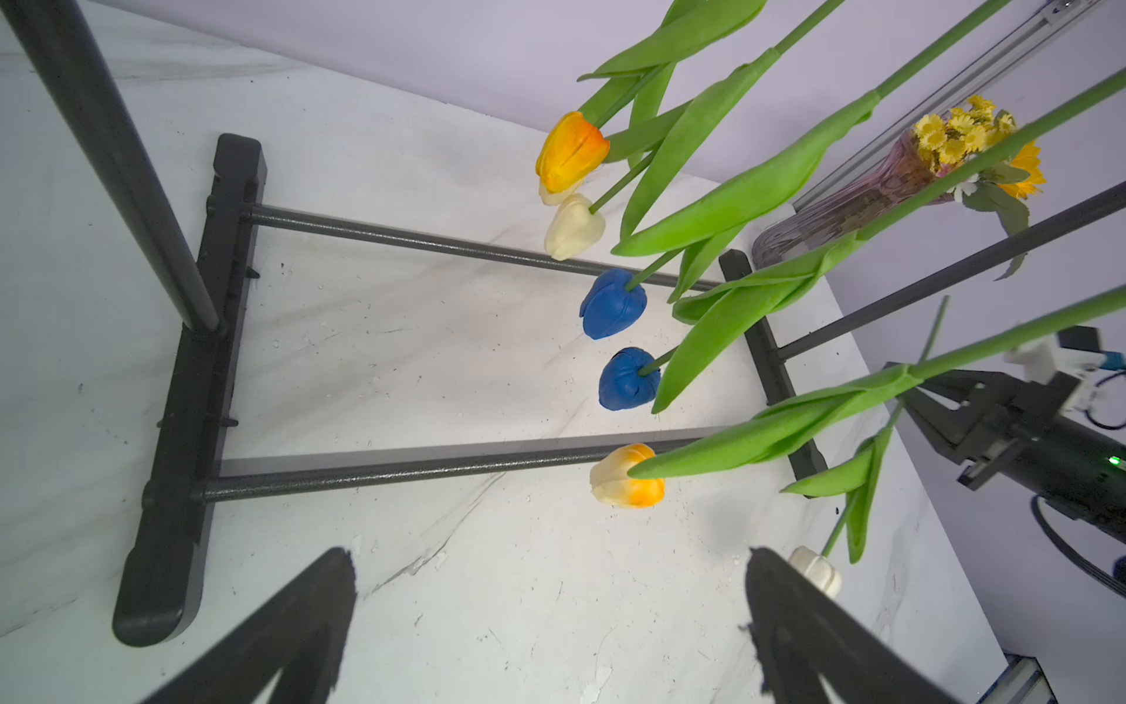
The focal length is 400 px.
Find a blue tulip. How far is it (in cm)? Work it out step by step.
Pixel: (611, 309)
Endpoints: (593, 284), (627, 327)
Apparent size = sqrt((627 - 593)^2 + (327 - 284)^2) = 55 px
Actual size ≈ 3.3 cm
Depth = focal length * actual size / apparent size = 400 * 3.3 / 55 = 24.0 cm
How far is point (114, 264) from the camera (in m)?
0.257
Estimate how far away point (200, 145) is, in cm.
31.1
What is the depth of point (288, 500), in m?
0.251
